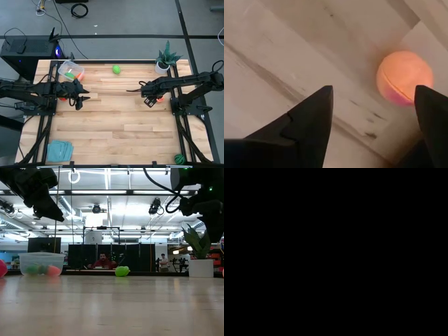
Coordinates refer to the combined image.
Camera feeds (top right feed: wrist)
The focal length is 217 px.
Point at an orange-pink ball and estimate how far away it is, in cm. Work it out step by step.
Pixel: (405, 78)
Endpoints: (383, 96), (422, 59)
Size in pixels = sqrt((422 - 383)^2 + (96 - 59)^2) = 54 px
Actual size ≈ 4.8 cm
Depth = focal length * actual size / size in pixels = 217 * 4.8 / 54 = 19.3 cm
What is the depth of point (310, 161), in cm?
7.0
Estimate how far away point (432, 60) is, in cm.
22.9
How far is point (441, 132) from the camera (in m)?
0.080
